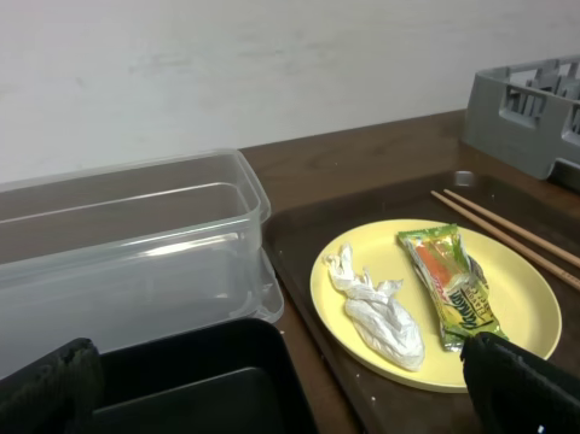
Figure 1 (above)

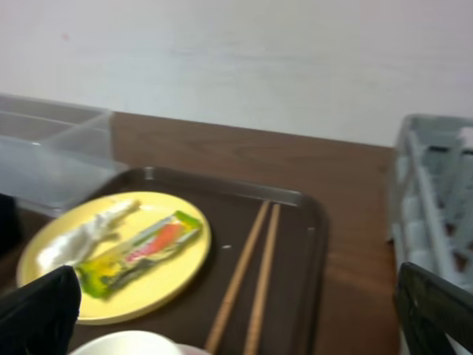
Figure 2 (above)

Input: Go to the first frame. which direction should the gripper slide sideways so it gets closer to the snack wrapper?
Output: right
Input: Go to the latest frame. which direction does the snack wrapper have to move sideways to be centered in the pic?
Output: right
